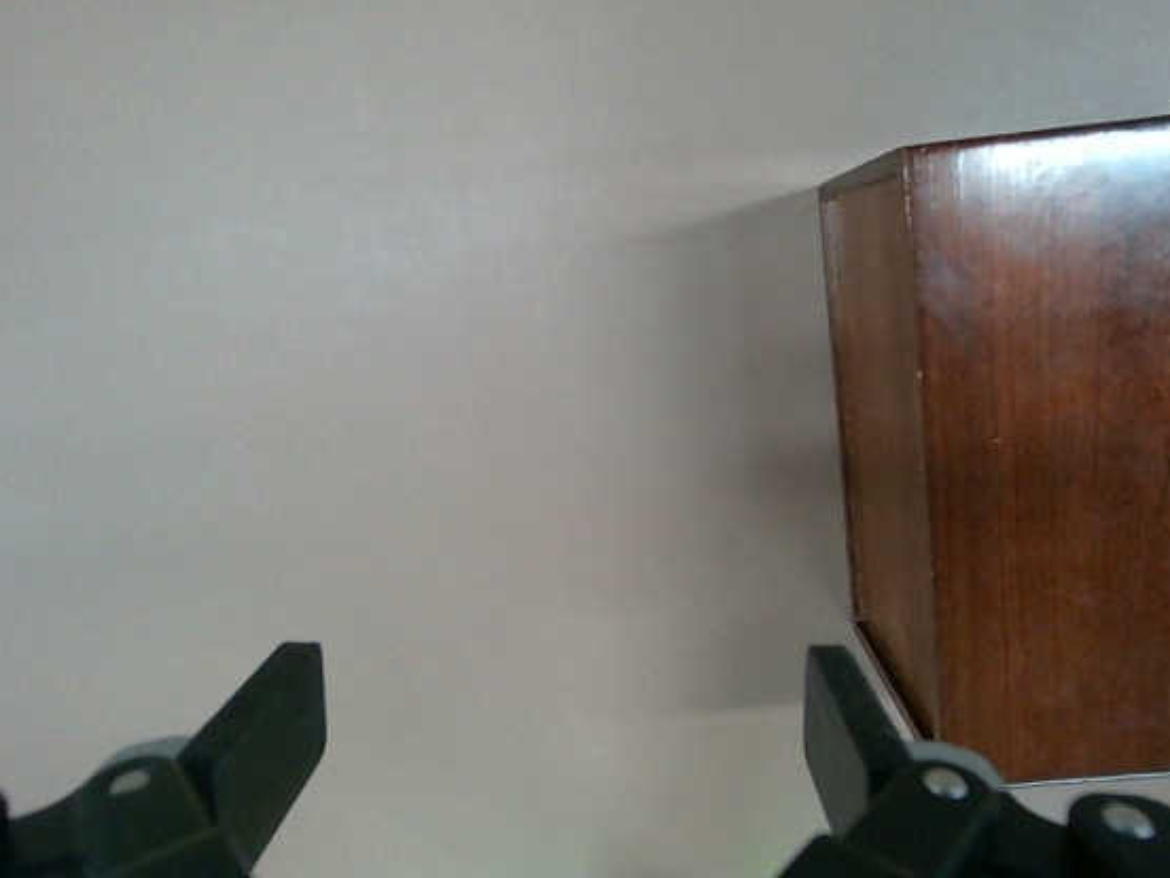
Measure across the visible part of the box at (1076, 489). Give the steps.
Real size ≈ 33.9 cm
Edge pixels: (1051, 132), (1097, 775)
Size in the image = √((1097 − 1051)² + (775 − 132)²) = 645 px
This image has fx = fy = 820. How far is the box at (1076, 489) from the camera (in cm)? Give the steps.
Depth = focal length × real size ÷ size in the image = 820 × 33.9 ÷ 645 = 43.1 cm
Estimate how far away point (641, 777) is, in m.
0.679
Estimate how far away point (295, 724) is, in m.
0.142
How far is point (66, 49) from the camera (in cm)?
62.3
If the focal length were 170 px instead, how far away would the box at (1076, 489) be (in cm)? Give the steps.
Depth = focal length × real size ÷ size in the image = 170 × 33.9 ÷ 645 = 8.9 cm
